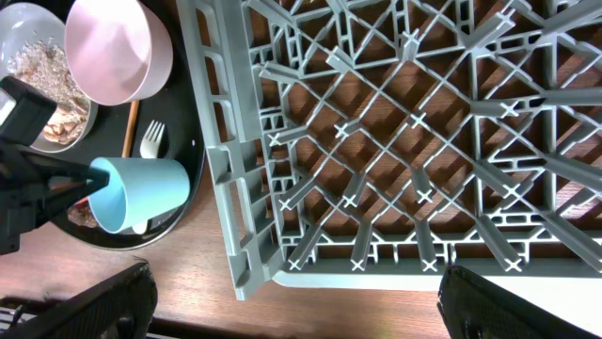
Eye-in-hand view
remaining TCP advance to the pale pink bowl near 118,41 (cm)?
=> Approx. 31.8 cm.
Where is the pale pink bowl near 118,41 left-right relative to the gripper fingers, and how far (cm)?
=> Left by 21.7 cm.
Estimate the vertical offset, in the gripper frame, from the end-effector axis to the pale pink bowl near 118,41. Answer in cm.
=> Up by 5.9 cm.
